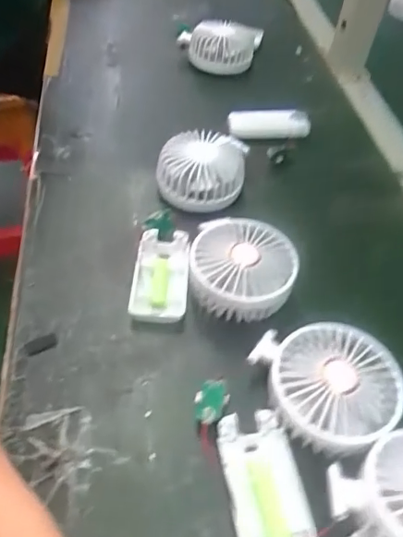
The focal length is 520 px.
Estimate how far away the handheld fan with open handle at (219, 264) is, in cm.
43.3
